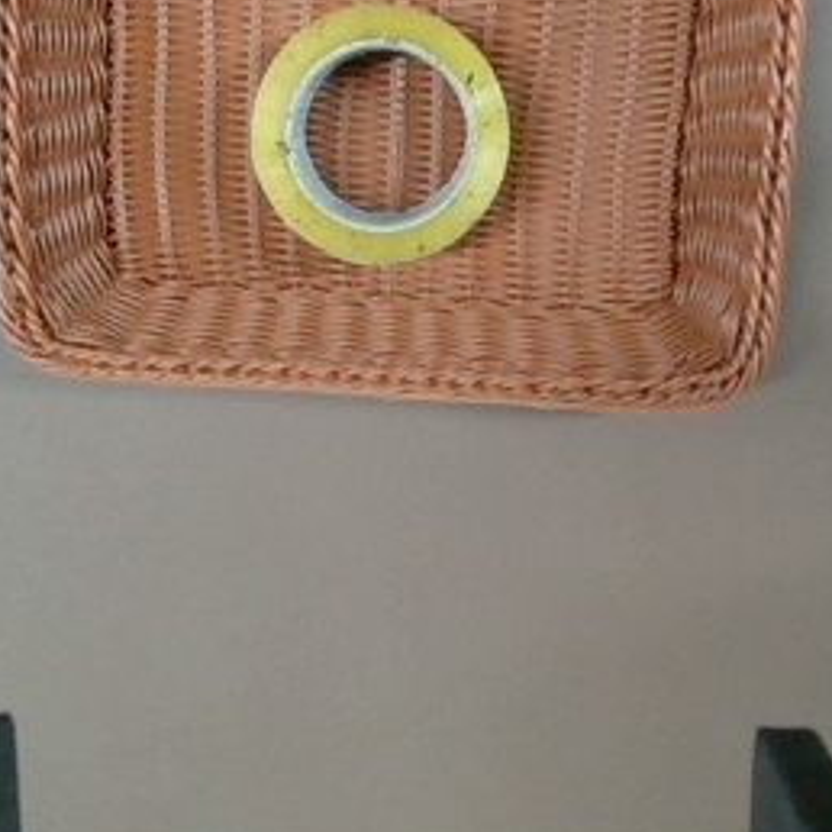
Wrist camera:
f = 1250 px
<question>Is the tape seen at 366,237 small enough across to fit a 20 cm opening? Write 1 for yes and 0 for no.</question>
<answer>1</answer>
<question>Along the viewing direction, how far away is the tape seen at 366,237?</question>
<answer>55.3 cm</answer>
